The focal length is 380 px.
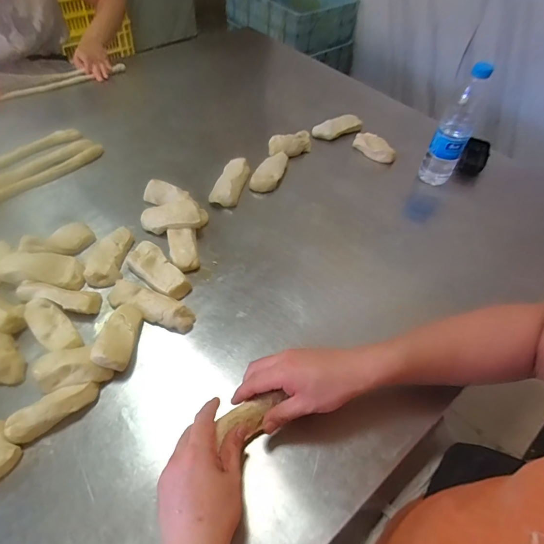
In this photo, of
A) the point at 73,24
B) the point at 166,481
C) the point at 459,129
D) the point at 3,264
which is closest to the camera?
the point at 166,481

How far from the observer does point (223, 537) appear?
340mm

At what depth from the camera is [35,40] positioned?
1049mm

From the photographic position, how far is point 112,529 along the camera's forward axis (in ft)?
1.328

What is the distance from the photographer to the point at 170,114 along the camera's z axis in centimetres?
89.6

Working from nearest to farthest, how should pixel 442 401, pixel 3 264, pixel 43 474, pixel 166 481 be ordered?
pixel 166 481 < pixel 43 474 < pixel 442 401 < pixel 3 264

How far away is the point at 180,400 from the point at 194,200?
360 millimetres

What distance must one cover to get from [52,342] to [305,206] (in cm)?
48.2

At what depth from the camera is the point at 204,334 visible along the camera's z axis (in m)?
0.559

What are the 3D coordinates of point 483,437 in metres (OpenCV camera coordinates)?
(0.616, 0.482, 1.106)

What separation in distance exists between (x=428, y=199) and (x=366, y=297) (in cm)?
29.7

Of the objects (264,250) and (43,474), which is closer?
(43,474)

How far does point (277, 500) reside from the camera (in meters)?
0.430

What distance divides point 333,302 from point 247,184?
32.2 cm

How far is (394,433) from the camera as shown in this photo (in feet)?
1.597

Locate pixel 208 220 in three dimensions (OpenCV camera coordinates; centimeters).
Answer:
(-11.8, -9.6, 70.3)

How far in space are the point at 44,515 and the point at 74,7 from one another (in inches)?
83.40

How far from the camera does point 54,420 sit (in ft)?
1.476

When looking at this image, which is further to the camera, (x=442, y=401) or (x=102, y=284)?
(x=102, y=284)

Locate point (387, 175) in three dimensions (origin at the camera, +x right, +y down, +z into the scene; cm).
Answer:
(24.3, -20.3, 80.9)

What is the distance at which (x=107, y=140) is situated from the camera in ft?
2.710

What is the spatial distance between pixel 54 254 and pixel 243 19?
1444mm

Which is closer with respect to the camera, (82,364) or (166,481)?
(166,481)
